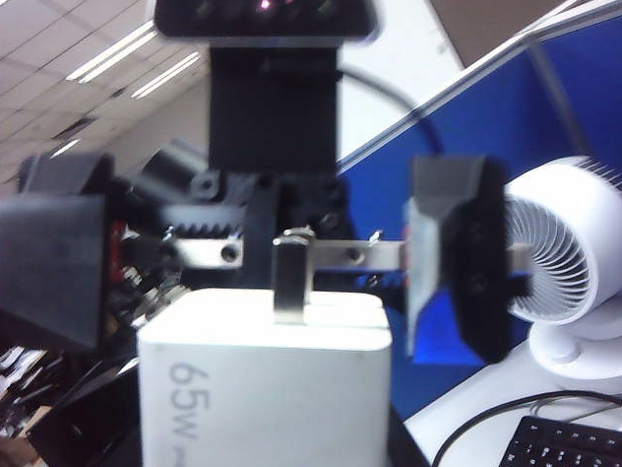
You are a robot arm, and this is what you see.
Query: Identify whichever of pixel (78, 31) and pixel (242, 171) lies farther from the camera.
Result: pixel (78, 31)
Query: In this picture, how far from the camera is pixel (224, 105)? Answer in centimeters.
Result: 16.1
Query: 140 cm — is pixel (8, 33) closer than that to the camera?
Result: nope
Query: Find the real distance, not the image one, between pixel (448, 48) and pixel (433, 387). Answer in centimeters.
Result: 146.4
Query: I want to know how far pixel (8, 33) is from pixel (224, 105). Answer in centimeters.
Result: 348.4
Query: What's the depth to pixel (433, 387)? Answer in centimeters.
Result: 74.2
